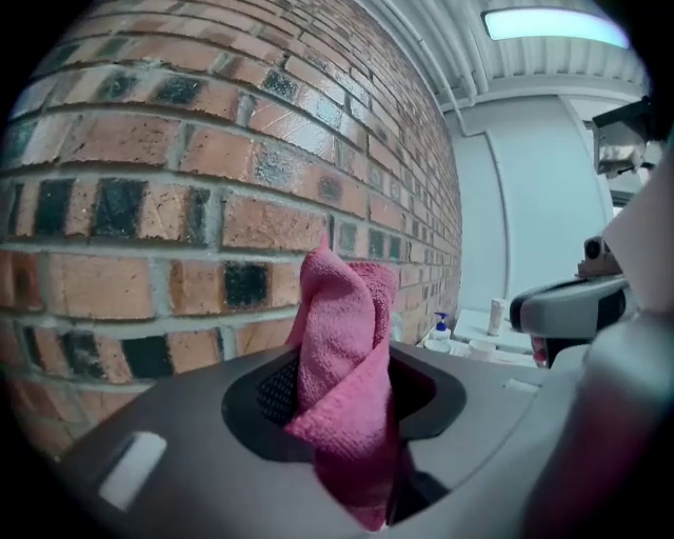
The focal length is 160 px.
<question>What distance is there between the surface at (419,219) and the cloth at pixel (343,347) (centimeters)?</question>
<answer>43.3</answer>
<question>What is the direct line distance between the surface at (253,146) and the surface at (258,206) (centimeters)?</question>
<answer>6.1</answer>
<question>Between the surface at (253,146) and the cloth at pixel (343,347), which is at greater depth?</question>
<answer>surface at (253,146)</answer>
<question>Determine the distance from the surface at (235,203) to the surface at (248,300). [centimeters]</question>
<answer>8.8</answer>
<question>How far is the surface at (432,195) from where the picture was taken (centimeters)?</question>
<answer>48.8</answer>
